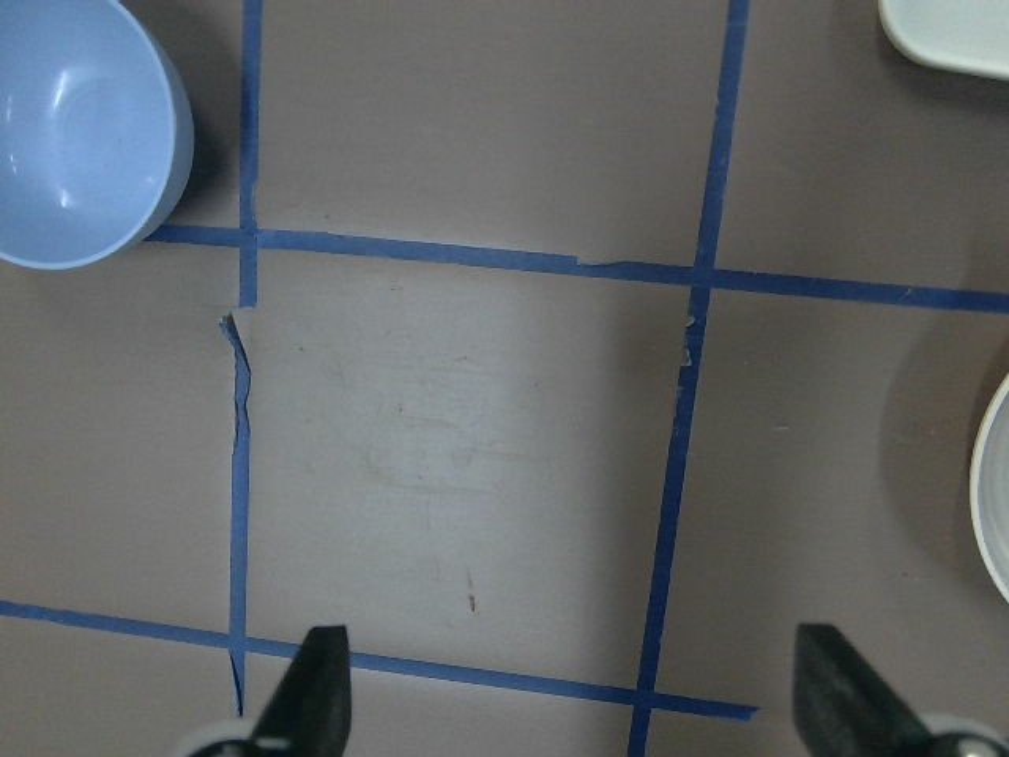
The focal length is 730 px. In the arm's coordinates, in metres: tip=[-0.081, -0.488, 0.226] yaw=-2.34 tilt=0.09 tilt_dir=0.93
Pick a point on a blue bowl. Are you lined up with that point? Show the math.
Blue bowl: at (96, 119)
Spot straight below the gripper: (574, 432)
Error right in the picture ≈ -0.248 m
Error up in the picture ≈ 0.171 m
Picture right, in the arm's axes = (cos(yaw), sin(yaw)) = (cos(-2.34), sin(-2.34)) = (-0.696, -0.718)
Picture up, in the arm's axes = (-sin(yaw), cos(yaw)) = (0.718, -0.696)
Move = error right · picture right + error up · picture up = -0.248 · (-0.696, -0.718) + 0.171 · (0.718, -0.696) = (0.295, 0.059) m
Goal = tip + move = (-0.081, -0.488) + (0.295, 0.059) = (0.214, -0.429) m
Distance to move = √(0.295² + 0.059²) = 0.301 m
Lined up (within 0.02 m)? 0.301 ≥ 0.02, so no
